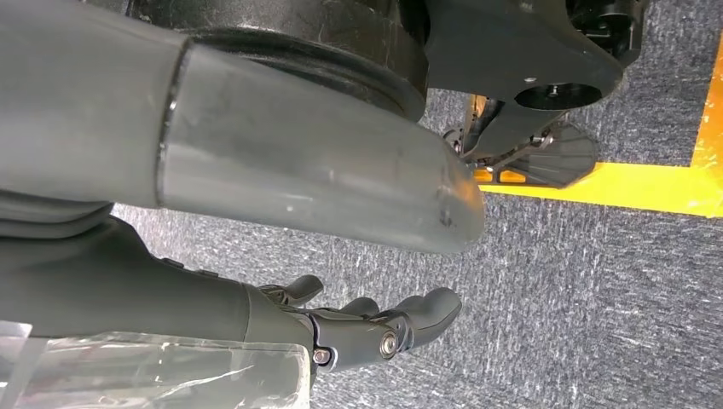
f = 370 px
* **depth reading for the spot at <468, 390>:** 727 millimeters
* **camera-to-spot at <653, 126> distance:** 595 millimeters
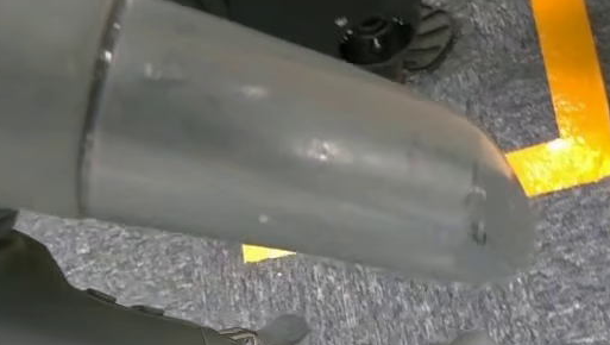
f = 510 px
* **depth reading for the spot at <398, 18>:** 365 millimeters
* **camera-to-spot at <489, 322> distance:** 705 millimeters
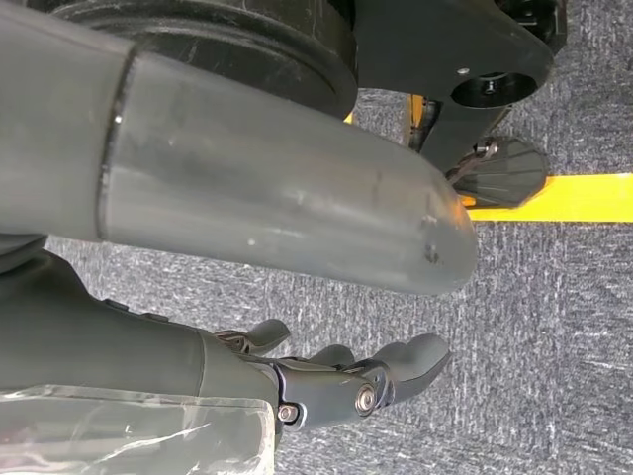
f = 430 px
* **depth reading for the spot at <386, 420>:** 781 millimeters
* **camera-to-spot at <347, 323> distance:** 845 millimeters
